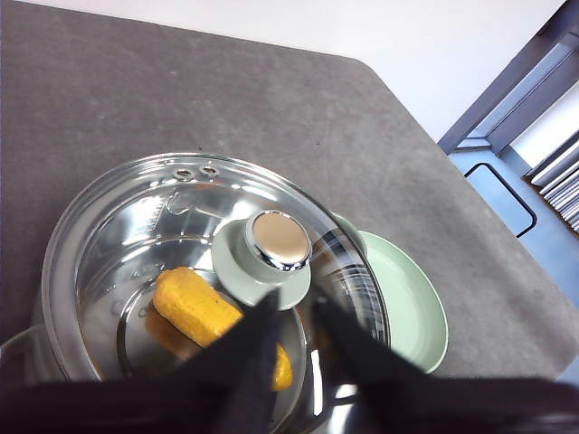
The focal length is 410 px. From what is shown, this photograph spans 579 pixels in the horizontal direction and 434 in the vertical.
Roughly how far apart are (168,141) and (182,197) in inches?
9.38

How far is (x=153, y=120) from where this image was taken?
1.822ft

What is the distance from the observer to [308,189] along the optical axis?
2.050ft

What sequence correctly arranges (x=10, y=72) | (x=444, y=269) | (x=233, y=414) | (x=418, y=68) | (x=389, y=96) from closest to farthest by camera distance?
(x=233, y=414) < (x=10, y=72) < (x=444, y=269) < (x=389, y=96) < (x=418, y=68)

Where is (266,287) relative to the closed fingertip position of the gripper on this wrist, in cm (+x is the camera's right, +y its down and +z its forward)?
(-1.8, 1.5, 11.6)

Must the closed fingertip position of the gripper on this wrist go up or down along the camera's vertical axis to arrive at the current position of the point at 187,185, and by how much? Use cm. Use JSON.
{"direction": "up", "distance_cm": 5.3}

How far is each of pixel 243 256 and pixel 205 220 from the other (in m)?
0.132

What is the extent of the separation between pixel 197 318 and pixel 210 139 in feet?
1.110

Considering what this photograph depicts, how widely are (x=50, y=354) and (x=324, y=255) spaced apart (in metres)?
0.225

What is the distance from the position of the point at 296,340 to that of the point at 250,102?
446 mm

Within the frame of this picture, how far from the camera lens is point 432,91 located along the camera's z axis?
4.584 ft

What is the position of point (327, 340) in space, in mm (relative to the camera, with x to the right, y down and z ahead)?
(7, 30, 99)

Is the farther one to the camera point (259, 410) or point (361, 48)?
point (361, 48)

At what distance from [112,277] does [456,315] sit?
0.478m

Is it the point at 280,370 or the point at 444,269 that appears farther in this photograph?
the point at 444,269

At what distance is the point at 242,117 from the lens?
66.0cm

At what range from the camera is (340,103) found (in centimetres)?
85.4

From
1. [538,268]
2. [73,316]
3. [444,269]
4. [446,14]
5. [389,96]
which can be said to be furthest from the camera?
[446,14]

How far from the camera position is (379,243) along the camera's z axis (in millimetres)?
600

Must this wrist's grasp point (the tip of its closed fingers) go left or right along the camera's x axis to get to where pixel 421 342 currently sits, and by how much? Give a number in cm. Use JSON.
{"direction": "right", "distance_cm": 15.8}

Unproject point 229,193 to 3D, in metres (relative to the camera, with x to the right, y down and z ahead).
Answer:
(-0.059, -0.022, 0.363)

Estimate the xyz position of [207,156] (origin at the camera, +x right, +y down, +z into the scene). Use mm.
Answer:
(-77, -53, 355)

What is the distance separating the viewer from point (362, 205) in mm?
664

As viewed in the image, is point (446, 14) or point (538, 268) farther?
point (446, 14)

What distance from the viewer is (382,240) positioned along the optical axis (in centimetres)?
59.9

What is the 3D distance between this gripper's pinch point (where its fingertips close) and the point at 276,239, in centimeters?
11.9

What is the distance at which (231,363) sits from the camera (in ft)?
0.275
